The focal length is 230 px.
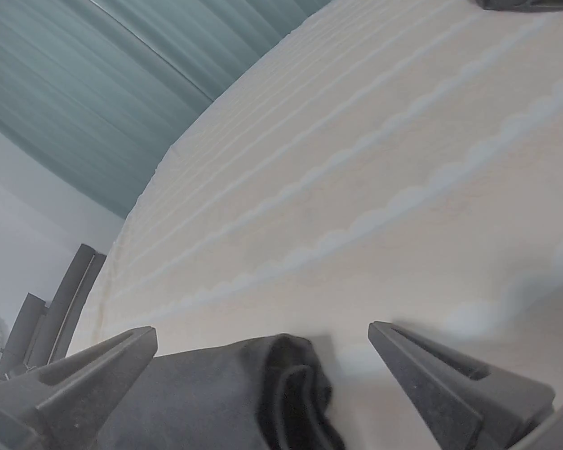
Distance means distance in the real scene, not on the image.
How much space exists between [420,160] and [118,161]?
2122 mm

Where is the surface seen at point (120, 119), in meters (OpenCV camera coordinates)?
(-1.171, -0.774, 1.366)

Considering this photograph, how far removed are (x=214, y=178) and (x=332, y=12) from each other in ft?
2.26

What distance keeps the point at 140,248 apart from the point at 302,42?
708 mm

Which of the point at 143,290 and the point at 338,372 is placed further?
the point at 143,290

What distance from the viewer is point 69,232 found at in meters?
1.61

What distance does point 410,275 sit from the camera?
0.372ft

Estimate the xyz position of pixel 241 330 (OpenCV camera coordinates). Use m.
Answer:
(-0.029, 0.080, 0.166)

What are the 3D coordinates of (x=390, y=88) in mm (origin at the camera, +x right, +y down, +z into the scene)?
(110, -133, 200)

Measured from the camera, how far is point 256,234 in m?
0.22

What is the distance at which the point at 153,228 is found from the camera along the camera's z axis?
486 mm

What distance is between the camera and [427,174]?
0.439 feet

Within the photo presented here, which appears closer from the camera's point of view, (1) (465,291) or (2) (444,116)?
(1) (465,291)

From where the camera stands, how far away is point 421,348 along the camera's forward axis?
6.9 cm

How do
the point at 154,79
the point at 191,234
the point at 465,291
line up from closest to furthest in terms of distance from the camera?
the point at 465,291
the point at 191,234
the point at 154,79

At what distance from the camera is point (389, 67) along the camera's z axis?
0.714 feet

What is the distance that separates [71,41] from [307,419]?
2027 millimetres

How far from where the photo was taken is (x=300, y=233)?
7.18 inches

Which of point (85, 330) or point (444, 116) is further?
point (85, 330)

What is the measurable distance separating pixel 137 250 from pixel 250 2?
1.38m

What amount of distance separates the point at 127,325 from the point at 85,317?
0.40 m

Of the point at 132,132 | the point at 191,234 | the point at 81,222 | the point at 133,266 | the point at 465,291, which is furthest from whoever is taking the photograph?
the point at 81,222

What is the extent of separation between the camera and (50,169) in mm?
1558
